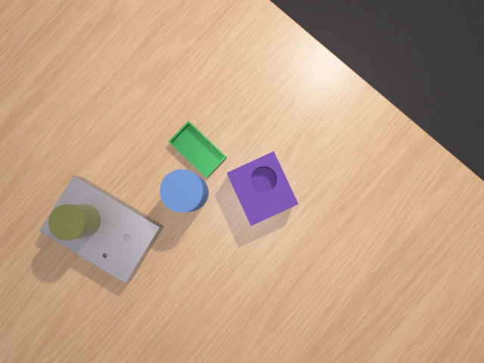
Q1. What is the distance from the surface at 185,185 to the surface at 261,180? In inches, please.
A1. 4.6 inches

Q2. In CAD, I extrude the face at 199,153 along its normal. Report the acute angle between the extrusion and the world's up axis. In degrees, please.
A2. 0 deg

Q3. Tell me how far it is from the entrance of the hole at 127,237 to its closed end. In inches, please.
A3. 0.2 inches

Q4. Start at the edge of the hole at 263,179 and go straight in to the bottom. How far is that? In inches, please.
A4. 0.8 inches

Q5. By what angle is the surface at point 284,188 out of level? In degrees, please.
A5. 0 deg

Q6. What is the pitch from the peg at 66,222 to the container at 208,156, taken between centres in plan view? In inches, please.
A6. 7.6 inches

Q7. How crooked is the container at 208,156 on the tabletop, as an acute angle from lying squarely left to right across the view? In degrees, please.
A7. 44 deg

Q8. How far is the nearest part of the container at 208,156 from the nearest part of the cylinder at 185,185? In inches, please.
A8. 0.2 inches

